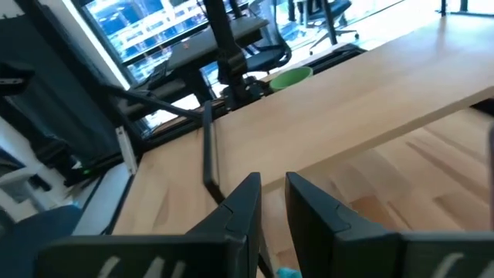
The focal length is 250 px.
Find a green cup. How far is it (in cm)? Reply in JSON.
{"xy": [294, 76], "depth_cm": 53.7}
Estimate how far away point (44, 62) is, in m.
2.705
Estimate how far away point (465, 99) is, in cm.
23.2
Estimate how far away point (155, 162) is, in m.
0.718
